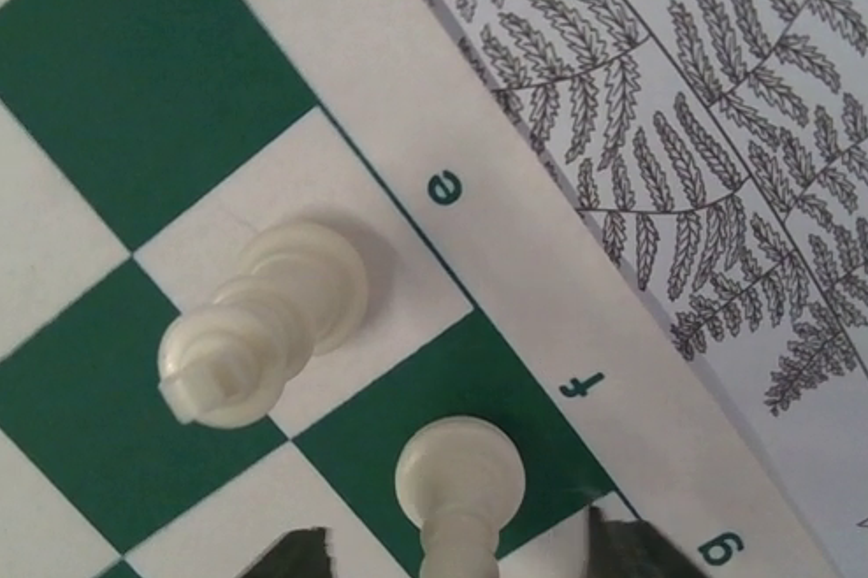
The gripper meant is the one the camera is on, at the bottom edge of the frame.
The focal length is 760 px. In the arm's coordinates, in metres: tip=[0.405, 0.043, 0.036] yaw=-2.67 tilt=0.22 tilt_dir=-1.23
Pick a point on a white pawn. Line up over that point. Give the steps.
White pawn: pixel (459, 469)
Spot straight below the gripper: (475, 568)
Gap right in the image ≈ -0.002 m
Gap up in the image ≈ 0.005 m
Image right, in the arm's axes = (cos(yaw), sin(yaw)) = (cos(-2.67), sin(-2.67)) = (-0.891, -0.454)
Image up, in the arm's axes = (-sin(yaw), cos(yaw)) = (0.454, -0.891)
Move = gap right × image right + gap up × image up = -0.002 × (-0.891, -0.454) + 0.005 × (0.454, -0.891) = (0.004, -0.004) m
Goal = tip + move = (0.405, 0.043) + (0.004, -0.004) = (0.409, 0.039) m
Distance to move = √(0.004² + (-0.004)²) = 0.006 m
Lined up before the move (within 0.02 m)? 0.006 < 0.02, so yes
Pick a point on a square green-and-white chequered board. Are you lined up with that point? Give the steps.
Square green-and-white chequered board: pixel (20, 118)
Spot straight below the gripper: (475, 568)
Gap right in the image ≈ -0.064 m
Gap up in the image ≈ 0.057 m
Image right, in the arm's axes = (cos(yaw), sin(yaw)) = (cos(-2.67), sin(-2.67)) = (-0.891, -0.454)
Image up, in the arm's axes = (-sin(yaw), cos(yaw)) = (0.454, -0.891)
Move = gap right × image right + gap up × image up = -0.064 × (-0.891, -0.454) + 0.057 × (0.454, -0.891) = (0.083, -0.022) m
Goal = tip + move = (0.405, 0.043) + (0.083, -0.022) = (0.488, 0.021) m
Distance to move = √(0.083² + (-0.022)²) = 0.086 m
Lined up (within 0.02 m)? 0.086 ≥ 0.02, so no
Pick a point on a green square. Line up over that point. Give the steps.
Green square: pixel (129, 57)
Spot straight below the gripper: (475, 568)
Gap right in the image ≈ -0.046 m
Gap up in the image ≈ 0.065 m
Image right, in the arm's axes = (cos(yaw), sin(yaw)) = (cos(-2.67), sin(-2.67)) = (-0.891, -0.454)
Image up, in the arm's axes = (-sin(yaw), cos(yaw)) = (0.454, -0.891)
Move = gap right × image right + gap up × image up = -0.046 × (-0.891, -0.454) + 0.065 × (0.454, -0.891) = (0.070, -0.037) m
Goal = tip + move = (0.405, 0.043) + (0.070, -0.037) = (0.475, 0.006) m
Distance to move = √(0.070² + (-0.037)²) = 0.079 m
Lined up before the move (within 0.02 m)? 0.079 ≥ 0.02, so no
